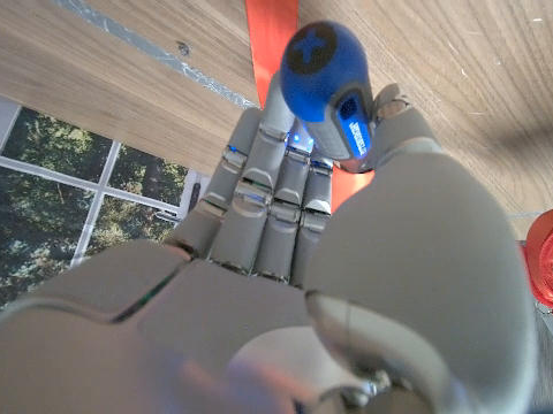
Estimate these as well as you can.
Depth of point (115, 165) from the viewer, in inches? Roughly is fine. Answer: about 19 inches
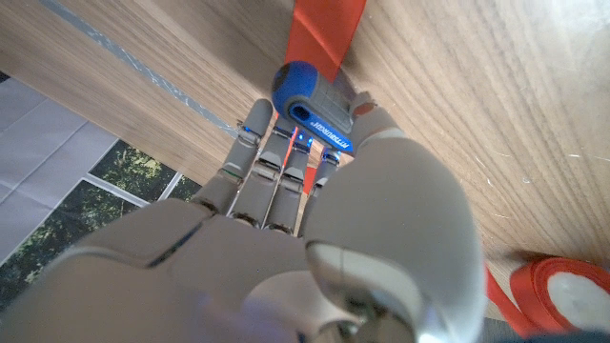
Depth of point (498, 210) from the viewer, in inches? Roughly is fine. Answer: about 9 inches
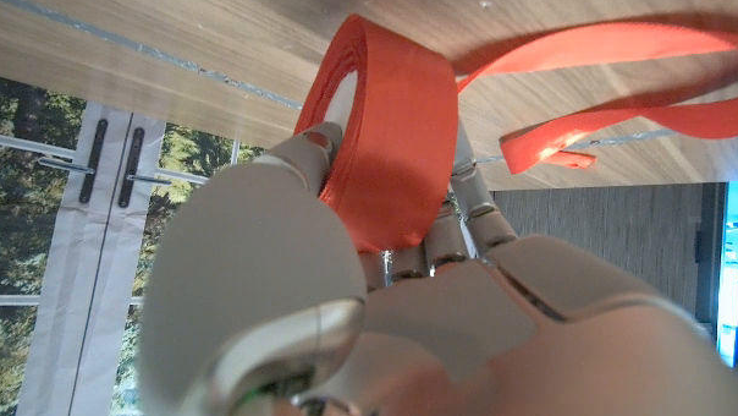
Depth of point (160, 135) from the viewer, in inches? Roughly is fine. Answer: about 18 inches
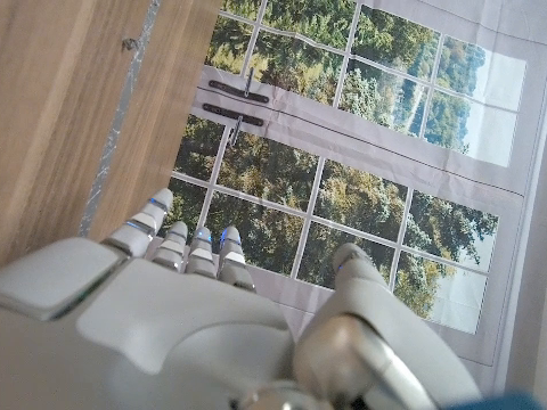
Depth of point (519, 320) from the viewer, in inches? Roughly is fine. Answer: about 23 inches
